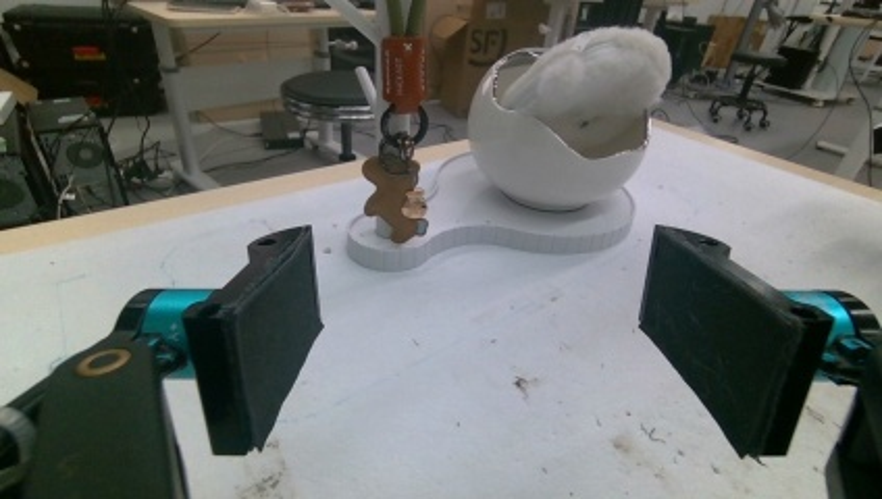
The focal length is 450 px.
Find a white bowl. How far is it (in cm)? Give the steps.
Location: (556, 173)
Edges: (476, 95), (623, 182)
Apparent size = √((623 − 476)² + (182 − 95)²) = 171 px
Actual size ≈ 12.3 cm
Distance from the camera = focal length × actual size / apparent size = 450 × 12.3 / 171 = 32.4 cm
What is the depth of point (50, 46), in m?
2.018
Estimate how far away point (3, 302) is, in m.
0.241
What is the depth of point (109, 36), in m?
2.053
